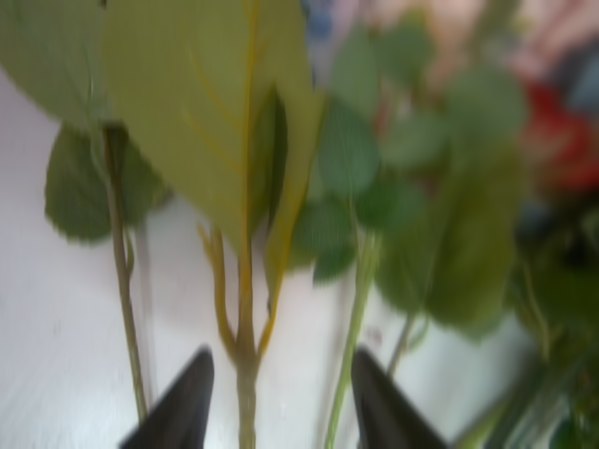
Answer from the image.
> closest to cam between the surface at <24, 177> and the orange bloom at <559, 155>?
the surface at <24, 177>
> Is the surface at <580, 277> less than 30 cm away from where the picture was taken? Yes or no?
yes
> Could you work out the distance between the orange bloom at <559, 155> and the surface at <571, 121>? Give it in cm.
1.7 cm
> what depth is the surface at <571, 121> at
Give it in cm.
13.5 cm
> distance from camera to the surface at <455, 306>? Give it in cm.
13.3 cm
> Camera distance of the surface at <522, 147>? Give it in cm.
14.2 cm
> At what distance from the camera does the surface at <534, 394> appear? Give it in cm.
15.0 cm
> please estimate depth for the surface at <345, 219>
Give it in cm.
15.8 cm
